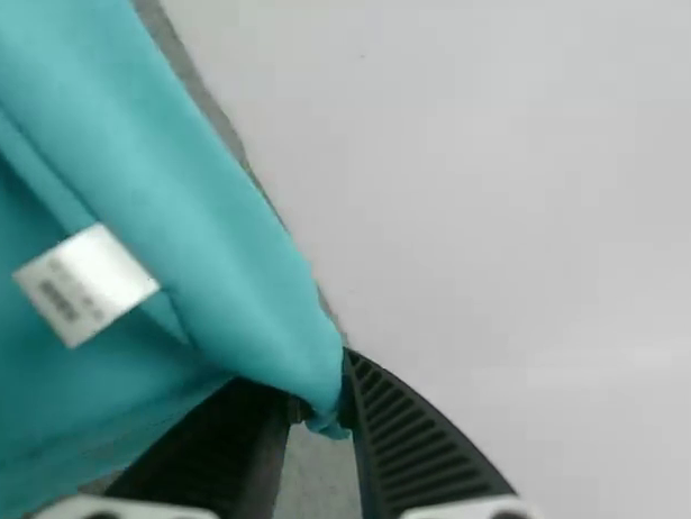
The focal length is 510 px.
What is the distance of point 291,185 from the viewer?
0.536 metres

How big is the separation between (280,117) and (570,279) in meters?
0.346

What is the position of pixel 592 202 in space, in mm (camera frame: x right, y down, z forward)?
(240, -55, 487)

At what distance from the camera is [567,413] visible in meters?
0.617

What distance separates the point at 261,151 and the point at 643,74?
348mm

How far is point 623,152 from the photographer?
448mm

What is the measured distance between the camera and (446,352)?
64.2 cm

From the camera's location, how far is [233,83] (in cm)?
47.6

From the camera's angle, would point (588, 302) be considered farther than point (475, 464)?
Yes

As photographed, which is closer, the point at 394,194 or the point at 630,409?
the point at 394,194

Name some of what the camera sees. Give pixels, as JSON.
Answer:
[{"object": "small white tag", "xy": [87, 283]}]

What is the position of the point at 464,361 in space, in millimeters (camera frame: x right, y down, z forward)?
(153, 130, 645)

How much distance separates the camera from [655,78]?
1.325 ft

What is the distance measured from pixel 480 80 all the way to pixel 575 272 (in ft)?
0.761

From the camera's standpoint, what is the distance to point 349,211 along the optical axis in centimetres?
54.5

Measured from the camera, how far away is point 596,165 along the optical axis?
462 mm

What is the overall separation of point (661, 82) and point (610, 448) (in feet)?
1.401

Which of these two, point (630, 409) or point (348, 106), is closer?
point (348, 106)
